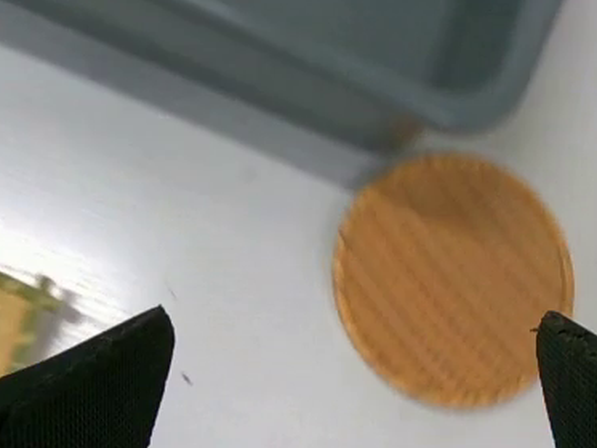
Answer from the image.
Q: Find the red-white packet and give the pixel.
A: not found
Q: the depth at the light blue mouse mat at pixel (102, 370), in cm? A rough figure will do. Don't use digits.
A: not visible
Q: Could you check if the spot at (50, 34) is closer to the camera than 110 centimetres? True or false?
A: true
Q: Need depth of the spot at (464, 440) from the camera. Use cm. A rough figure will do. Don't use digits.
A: forty-two centimetres
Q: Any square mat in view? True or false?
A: false
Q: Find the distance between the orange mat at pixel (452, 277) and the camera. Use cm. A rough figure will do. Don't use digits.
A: forty-three centimetres
